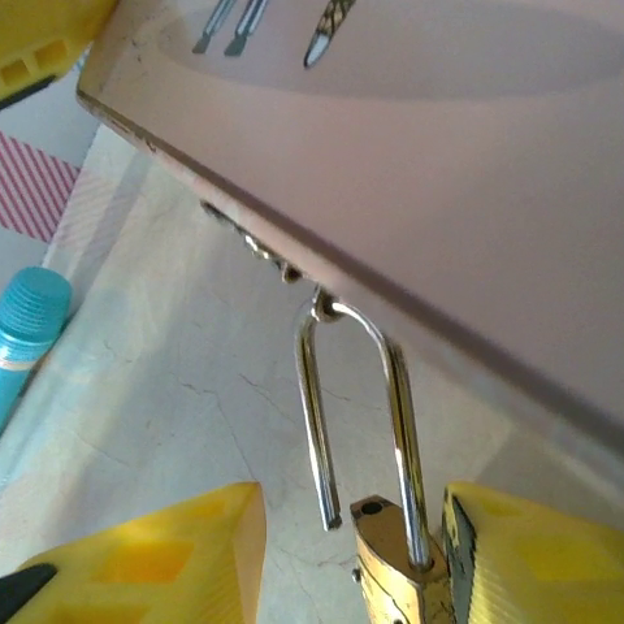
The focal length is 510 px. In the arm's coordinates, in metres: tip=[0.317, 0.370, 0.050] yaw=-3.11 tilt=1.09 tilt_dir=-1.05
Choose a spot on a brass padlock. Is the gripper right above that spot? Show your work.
Brass padlock: at (399, 572)
Where the gripper would land: (406, 511)
Error right in the image ≈ 0.002 m
Error up in the image ≈ -0.011 m
Image right, in the arm's axes = (cos(yaw), sin(yaw)) = (cos(-3.11), sin(-3.11)) = (-1.000, -0.032)
Image up, in the arm's axes = (-sin(yaw), cos(yaw)) = (0.032, -1.000)
Move = error right × image right + error up × image up = 0.002 × (-1.000, -0.032) + (-0.011) × (0.032, -1.000) = (-0.002, 0.011) m
New position = tip + move = (0.317, 0.370) + (-0.002, 0.011) = (0.315, 0.381) m
Distance to move = √((-0.002)² + 0.011²) = 0.011 m
Lined up (within 0.02 m)? 0.011 < 0.02, so yes
